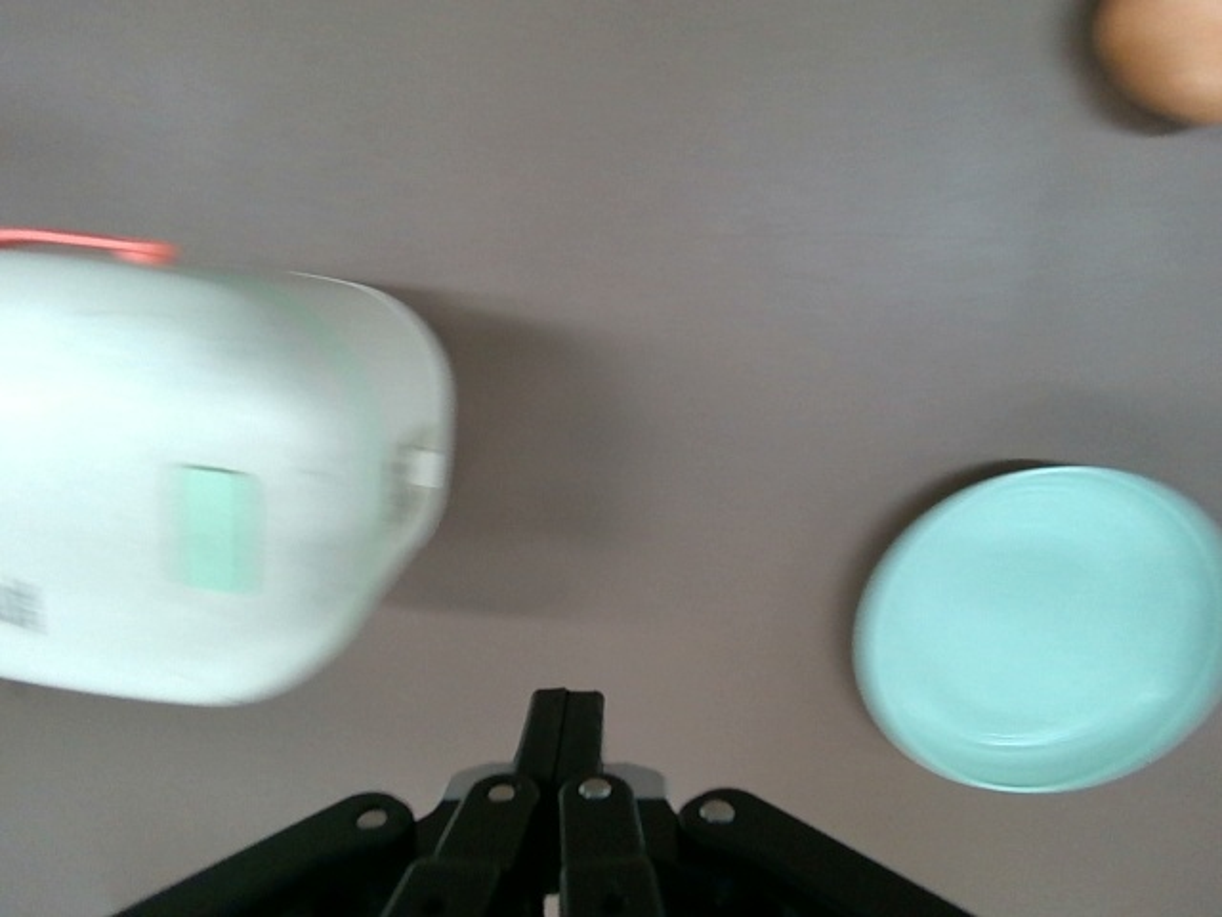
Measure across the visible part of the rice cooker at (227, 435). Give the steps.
Physical span ≈ 15.8 cm
Edge pixels: (227, 270), (227, 703)
Span in pixels = 703 − 270 = 433 px
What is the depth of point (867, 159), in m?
0.376
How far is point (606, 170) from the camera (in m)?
0.384
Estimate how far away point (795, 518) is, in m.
0.423
